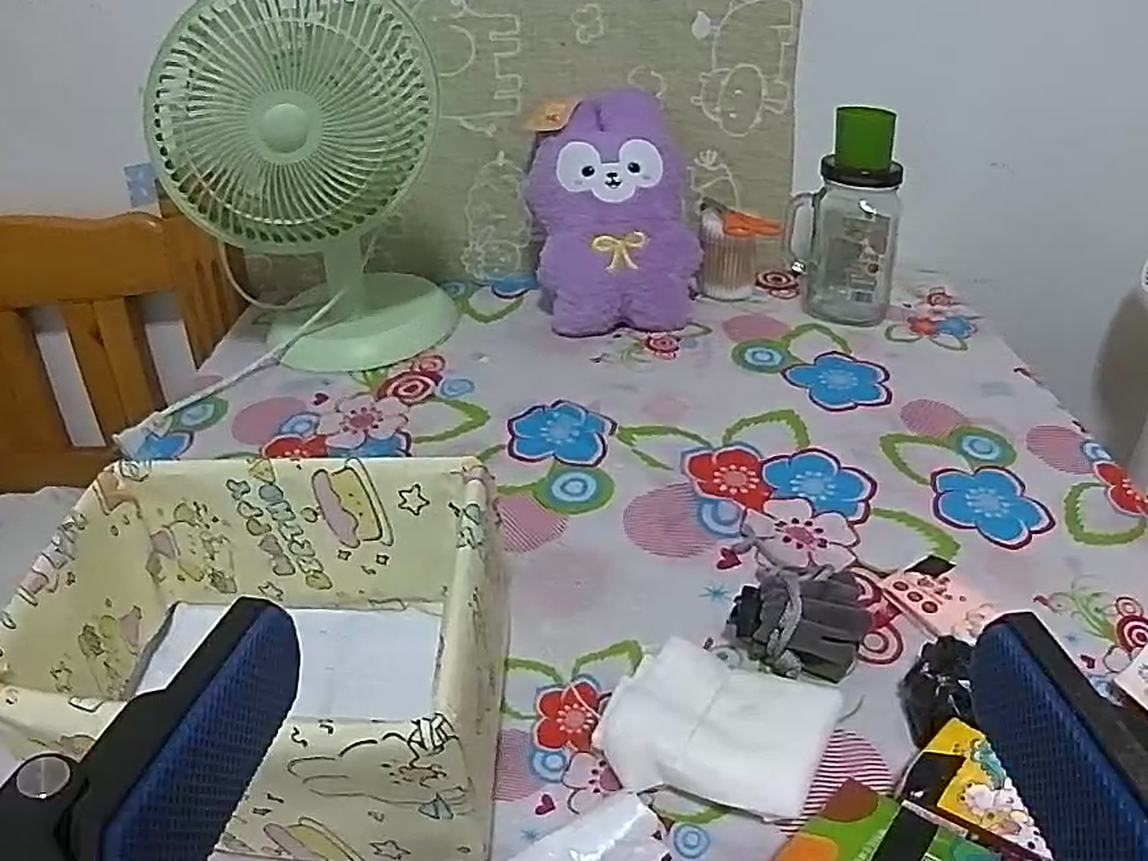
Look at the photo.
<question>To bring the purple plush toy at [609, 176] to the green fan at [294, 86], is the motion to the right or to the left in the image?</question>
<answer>left</answer>
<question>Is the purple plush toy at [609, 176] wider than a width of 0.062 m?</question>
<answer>yep</answer>
